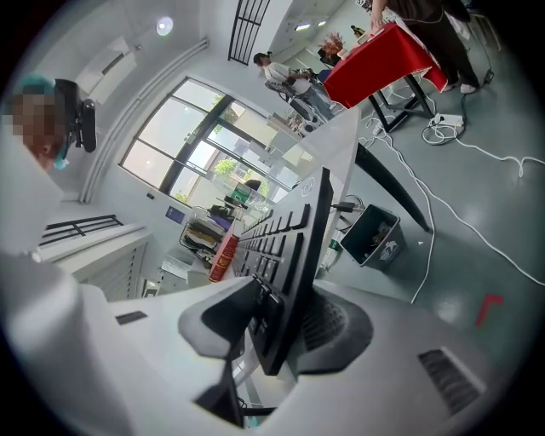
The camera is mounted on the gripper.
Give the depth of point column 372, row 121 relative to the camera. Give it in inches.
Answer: 43.6 in
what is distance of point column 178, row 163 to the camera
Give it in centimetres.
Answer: 269.4 cm
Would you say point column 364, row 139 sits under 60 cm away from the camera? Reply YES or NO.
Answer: NO
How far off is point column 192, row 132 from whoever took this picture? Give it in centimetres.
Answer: 273.6 cm
